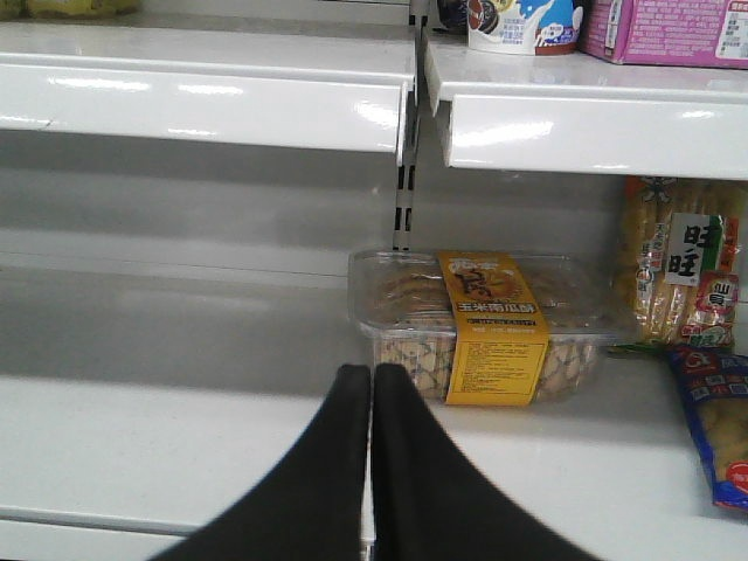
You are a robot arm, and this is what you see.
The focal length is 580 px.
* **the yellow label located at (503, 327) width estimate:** 72 millimeters
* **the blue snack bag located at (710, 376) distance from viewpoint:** 509 millimeters
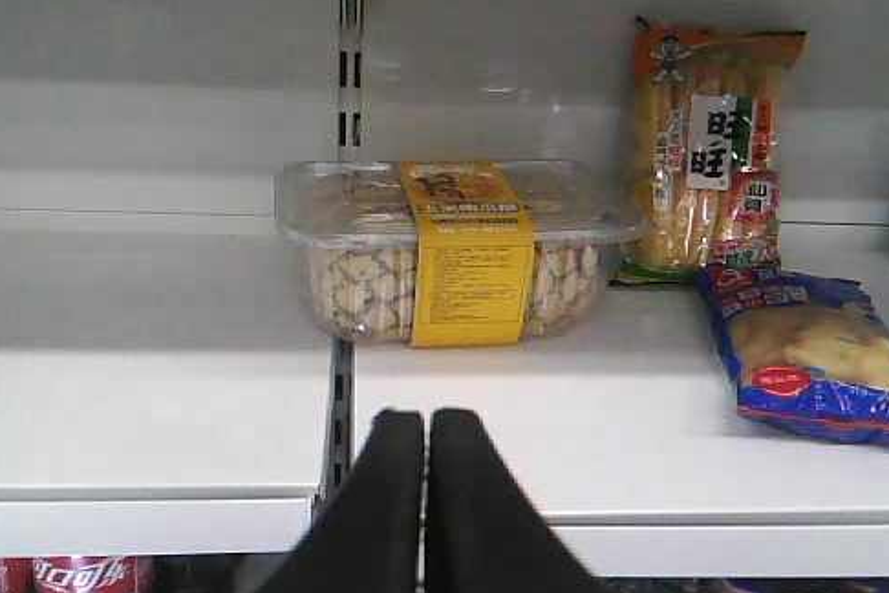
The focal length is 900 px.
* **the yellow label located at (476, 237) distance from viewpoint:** 547 millimeters
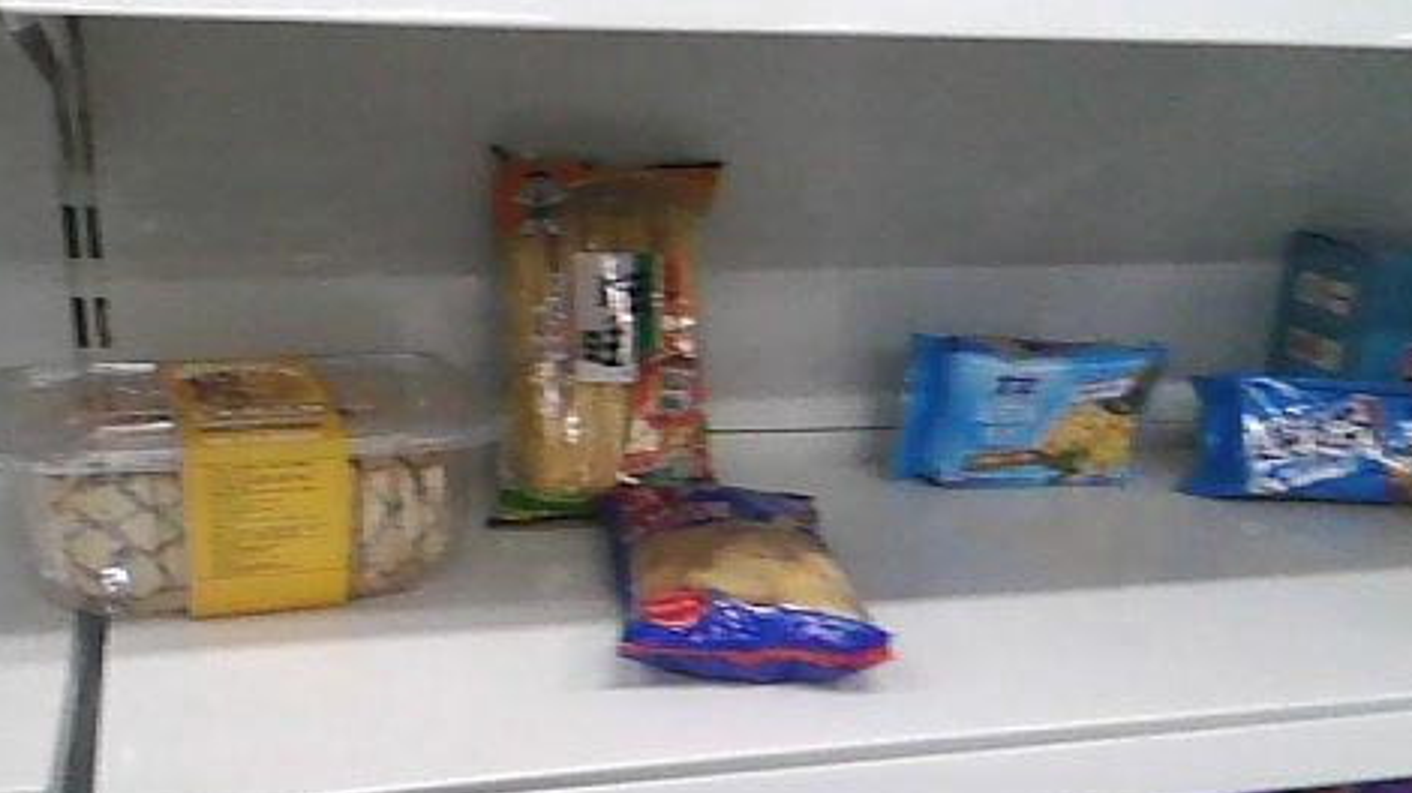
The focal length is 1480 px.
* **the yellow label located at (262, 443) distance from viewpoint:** 647 millimeters
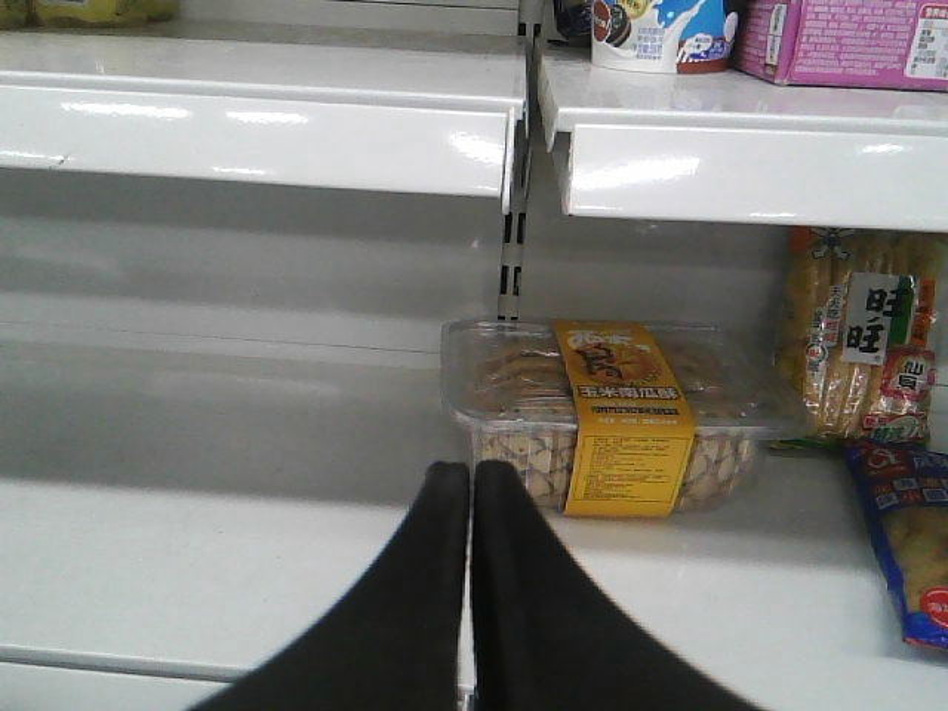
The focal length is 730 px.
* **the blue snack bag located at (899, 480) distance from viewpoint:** 508 millimeters
